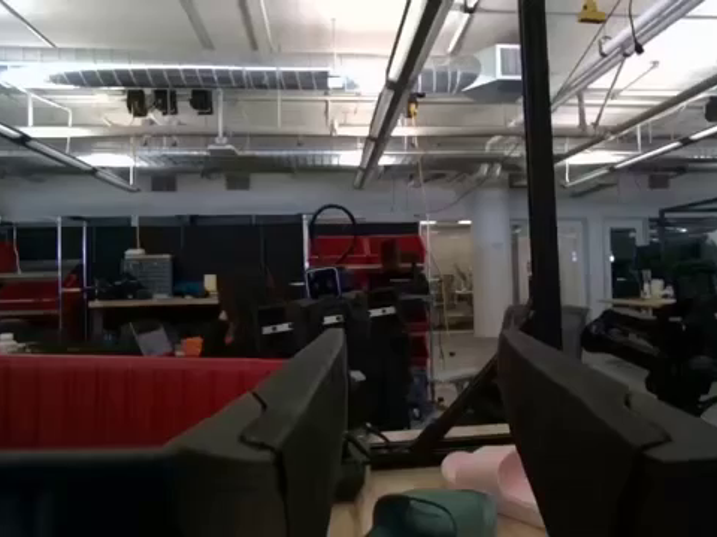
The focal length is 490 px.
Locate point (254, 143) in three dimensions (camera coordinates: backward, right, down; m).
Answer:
(-4.760, -1.004, -1.211)

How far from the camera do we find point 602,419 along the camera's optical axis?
0.064m

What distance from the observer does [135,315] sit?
4.191 meters

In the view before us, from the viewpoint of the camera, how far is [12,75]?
352.7 centimetres

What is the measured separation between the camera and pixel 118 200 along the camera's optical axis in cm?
498.4

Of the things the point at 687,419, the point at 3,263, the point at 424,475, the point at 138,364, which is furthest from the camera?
the point at 3,263

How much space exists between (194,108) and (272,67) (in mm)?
976

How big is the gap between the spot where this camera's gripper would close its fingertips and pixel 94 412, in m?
0.568

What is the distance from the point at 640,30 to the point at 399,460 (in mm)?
3479

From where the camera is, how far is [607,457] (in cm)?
6.4

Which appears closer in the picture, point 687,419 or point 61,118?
point 687,419

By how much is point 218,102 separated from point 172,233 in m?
1.296

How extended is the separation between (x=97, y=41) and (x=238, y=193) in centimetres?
188.9

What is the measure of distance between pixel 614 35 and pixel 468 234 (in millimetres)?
2581

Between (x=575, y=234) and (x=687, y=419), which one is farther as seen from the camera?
(x=575, y=234)

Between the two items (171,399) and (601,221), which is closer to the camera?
(171,399)

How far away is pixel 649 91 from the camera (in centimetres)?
409.5

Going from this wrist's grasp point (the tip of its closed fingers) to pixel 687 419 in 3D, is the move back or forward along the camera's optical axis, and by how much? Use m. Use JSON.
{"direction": "back", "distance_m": 0.045}

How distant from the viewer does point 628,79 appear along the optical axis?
3.921 m

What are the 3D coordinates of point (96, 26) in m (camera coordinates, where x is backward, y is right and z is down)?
(-3.339, -1.770, -1.641)

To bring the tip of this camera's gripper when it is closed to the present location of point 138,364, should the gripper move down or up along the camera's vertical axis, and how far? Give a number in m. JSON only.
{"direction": "down", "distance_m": 0.092}

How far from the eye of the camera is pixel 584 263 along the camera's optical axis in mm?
4931

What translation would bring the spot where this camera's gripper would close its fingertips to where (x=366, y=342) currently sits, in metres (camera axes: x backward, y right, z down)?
(-0.510, -0.004, 0.075)

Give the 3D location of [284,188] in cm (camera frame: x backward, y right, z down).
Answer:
(-515.7, -77.5, -84.1)

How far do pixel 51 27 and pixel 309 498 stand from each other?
13.875 ft

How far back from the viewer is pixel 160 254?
14.816 feet

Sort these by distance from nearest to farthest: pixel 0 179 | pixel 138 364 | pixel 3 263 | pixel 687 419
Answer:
pixel 687 419
pixel 138 364
pixel 3 263
pixel 0 179
